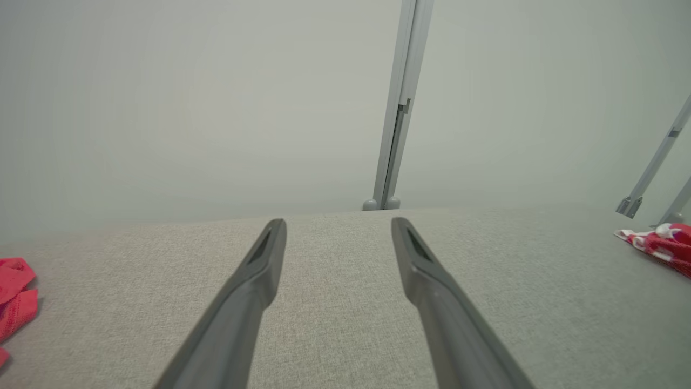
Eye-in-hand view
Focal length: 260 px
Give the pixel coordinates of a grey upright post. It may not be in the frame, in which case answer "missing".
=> [399, 102]
